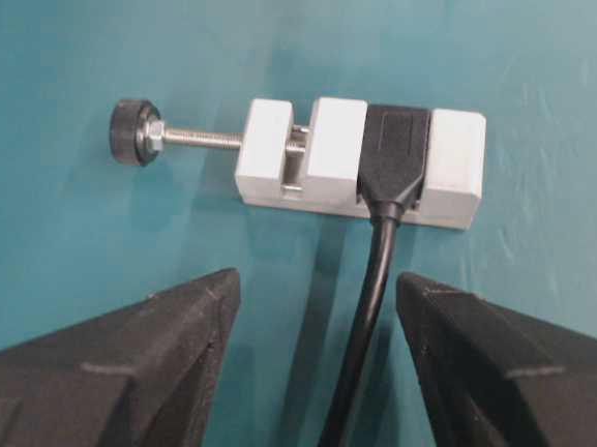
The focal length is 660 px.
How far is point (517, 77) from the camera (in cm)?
20.8
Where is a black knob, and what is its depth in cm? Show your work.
Pixel: (131, 114)
Opposite edges: (131, 164), (136, 99)
Span in pixels = √((136 − 131)² + (164 − 99)²) = 65 px
Actual span ≈ 1.8 cm
Depth = focal length × actual span / span in pixels = 660 × 1.8 / 65 = 18.3 cm
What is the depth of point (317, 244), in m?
0.19
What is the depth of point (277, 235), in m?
0.19
